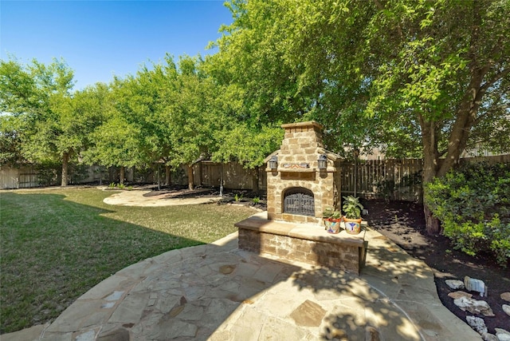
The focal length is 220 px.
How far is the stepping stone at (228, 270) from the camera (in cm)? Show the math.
Edges: (219, 269), (235, 268)
Real size ~ 29.1 cm
Size in the image = sqrt((235 - 219)**2 + (269 - 268)**2) = 16 px
Distance from the camera = focal length * real size / size in the image = 220 * 29.1 / 16 = 400.1 cm
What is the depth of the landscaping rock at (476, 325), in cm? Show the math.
Edges: (466, 316), (487, 332)
Real size ~ 32.3 cm
Size in the image = sqrt((487 - 466)**2 + (332 - 316)**2) = 26 px
Distance from the camera = focal length * real size / size in the image = 220 * 32.3 / 26 = 273.3 cm
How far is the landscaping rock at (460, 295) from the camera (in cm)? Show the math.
Edges: (448, 295), (471, 294)
Real size ~ 34.5 cm
Size in the image = sqrt((471 - 448)**2 + (295 - 294)**2) = 23 px
Distance from the camera = focal length * real size / size in the image = 220 * 34.5 / 23 = 330.0 cm
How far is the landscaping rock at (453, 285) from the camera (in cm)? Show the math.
Edges: (445, 283), (464, 283)
Real size ~ 29.3 cm
Size in the image = 464 - 445 = 19 px
Distance from the camera = focal length * real size / size in the image = 220 * 29.3 / 19 = 339.3 cm
